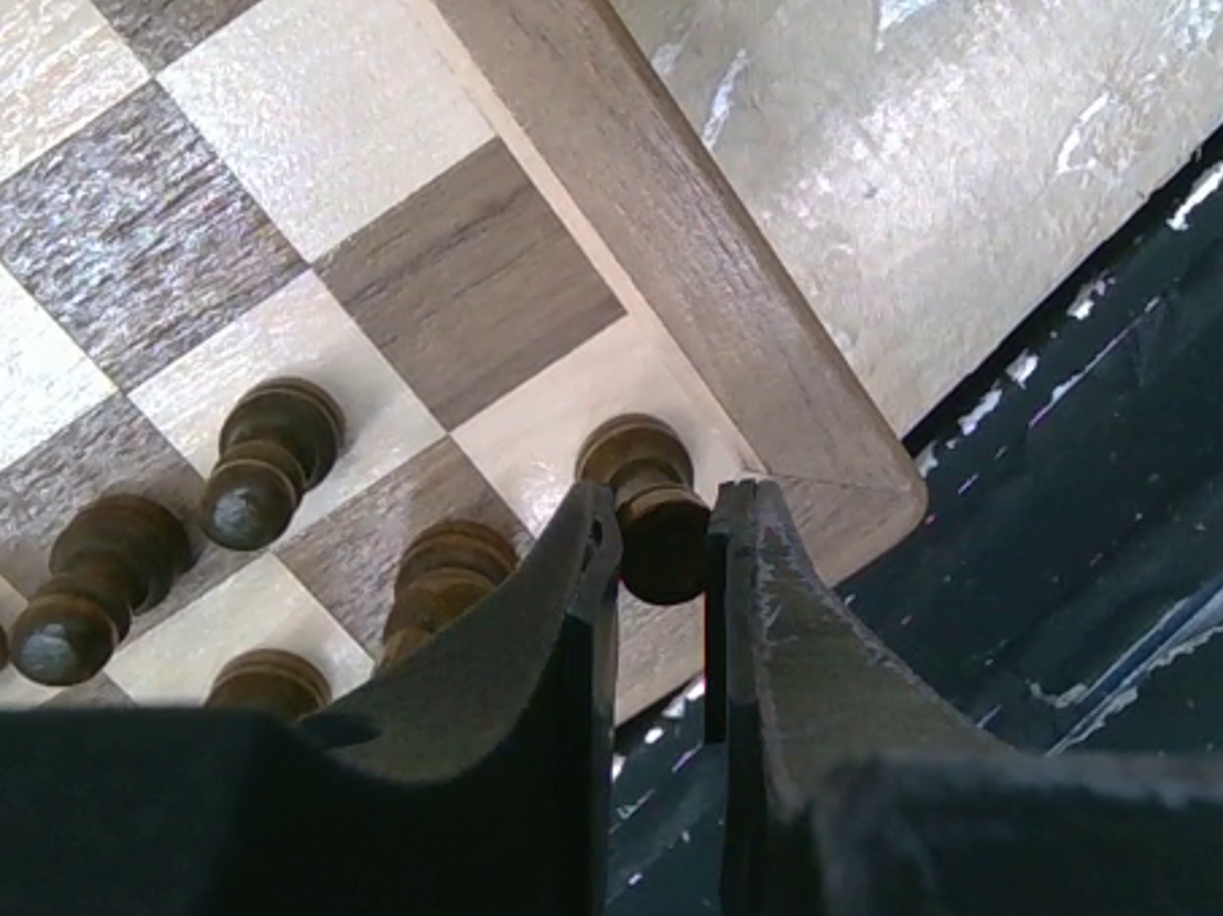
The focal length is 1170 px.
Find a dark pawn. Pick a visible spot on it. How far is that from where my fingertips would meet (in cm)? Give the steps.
Where the fingertips would meet: at (691, 511), depth ≈ 14.8 cm
Dark pawn: at (125, 547), depth ≈ 15.1 cm
Forward = object depth − fingertip depth = 15.1 − 14.8 = 0.3 cm
Right of the fingertips ≈ -7.5 cm
Down from the fingertips ≈ 0.6 cm
Distance = √(forward² + right² + down²) = √(0.3² + (-7.5)² + 0.6²) = 7.5 cm
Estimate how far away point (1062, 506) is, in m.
0.21
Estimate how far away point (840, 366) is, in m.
0.17
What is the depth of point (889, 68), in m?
0.18
